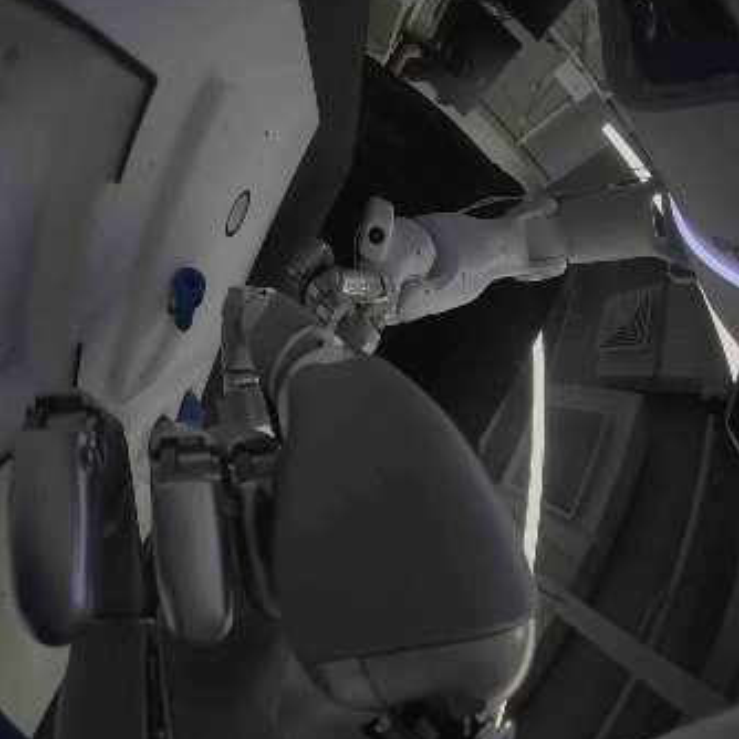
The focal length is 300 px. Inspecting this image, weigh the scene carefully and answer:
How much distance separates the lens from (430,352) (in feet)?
3.61

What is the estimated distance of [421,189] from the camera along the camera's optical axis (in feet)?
3.66

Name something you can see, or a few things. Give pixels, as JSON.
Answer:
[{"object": "dark recessed panel", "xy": [7, 220]}]

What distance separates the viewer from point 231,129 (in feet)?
0.29

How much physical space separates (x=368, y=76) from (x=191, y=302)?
1.38 metres

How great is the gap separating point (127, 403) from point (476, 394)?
4.049 feet

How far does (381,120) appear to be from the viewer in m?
1.10

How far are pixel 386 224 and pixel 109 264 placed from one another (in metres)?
0.25

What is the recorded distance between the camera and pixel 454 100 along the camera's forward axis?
4.316 ft

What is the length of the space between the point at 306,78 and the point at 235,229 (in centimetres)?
8.2

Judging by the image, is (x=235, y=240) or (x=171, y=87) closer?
(x=171, y=87)

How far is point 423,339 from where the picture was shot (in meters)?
1.10

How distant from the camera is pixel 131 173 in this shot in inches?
2.36

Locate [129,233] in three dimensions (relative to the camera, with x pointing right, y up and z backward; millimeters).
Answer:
(-74, 37, -71)

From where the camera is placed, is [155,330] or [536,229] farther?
[536,229]

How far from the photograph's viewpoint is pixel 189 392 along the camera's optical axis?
18.2 centimetres

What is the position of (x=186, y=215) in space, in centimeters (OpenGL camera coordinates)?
(-6.5, 4.7, -9.0)

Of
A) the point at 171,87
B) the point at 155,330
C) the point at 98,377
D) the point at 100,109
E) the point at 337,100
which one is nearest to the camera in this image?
the point at 100,109
